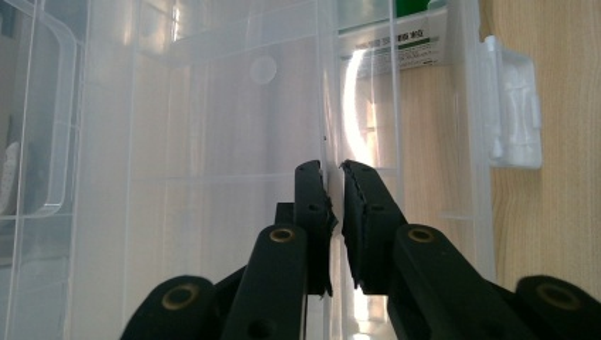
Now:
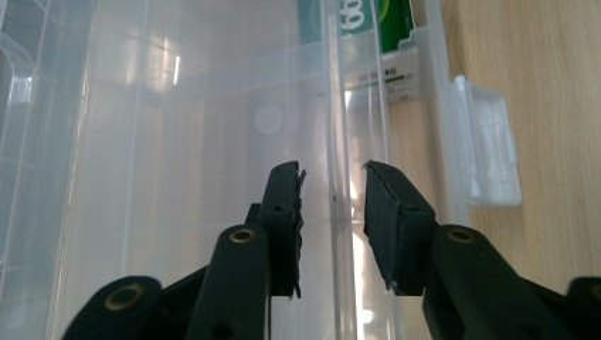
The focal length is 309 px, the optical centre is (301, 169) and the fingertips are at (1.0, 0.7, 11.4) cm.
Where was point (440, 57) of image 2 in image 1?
[471, 17]
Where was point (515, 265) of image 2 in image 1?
[528, 230]
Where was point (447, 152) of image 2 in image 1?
[472, 113]
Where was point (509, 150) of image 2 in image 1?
[533, 115]
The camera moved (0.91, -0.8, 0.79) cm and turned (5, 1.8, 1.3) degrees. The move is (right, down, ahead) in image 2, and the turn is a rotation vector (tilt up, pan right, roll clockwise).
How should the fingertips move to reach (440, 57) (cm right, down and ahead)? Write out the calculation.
In image 1: (471, 17)
Lens distortion: small
Corrected for the turn = (471, 17) rotated by (-5, -1.8, -1.3) degrees = (449, 48)
Disparity in x = 449 - 440 = 9 px, too small to triangulate
Depth ≈ 16.7 cm
Right of the camera = (x - centre x) × depth / focal length = (440 - 301) × 16.7 / 309 = 7.5 cm
Down from the camera = (y - centre y) × depth / focal length = (57 - 169) × 16.7 / 309 = -6.1 cm
From the fingertips = (right, down, depth) - fingertips = (7.5, -6.1, 16.7) - (1.0, 0.7, 11.4) = (6.5, -6.8, 5.3) cm
If I closed now, would that point be between the fingertips? no
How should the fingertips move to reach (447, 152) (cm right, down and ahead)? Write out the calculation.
In image 1: (472, 113)
Lens distortion: small
Corrected for the turn = (472, 113) rotated by (-5, -1.8, -1.3) degrees = (457, 138)
Disparity in y = 138 - 152 = -14 px
Pixels from centre = 138 - 169 = -31 px
Depth = (focal length × move down - pixels from centre × move ahead) / disparity = (309 × (-0.8) - (-31) × 0.79) / (-14) = (-247.2 - (-24.49)) / (-14) = -222.71 / (-14) = 15.9 cm
Right of the camera = (x - centre x) × depth / focal length = (447 - 301) × 15.9 / 309 = 7.5 cm
Down from the camera = (y - centre y) × depth / focal length = (152 - 169) × 15.9 / 309 = -0.9 cm
From the fingertips = (right, down, depth) - fingertips = (7.5, -0.9, 15.9) - (1.0, 0.7, 11.4) = (6.5, -1.6, 4.5) cm
If I closed now, would that point be between the fingertips? no
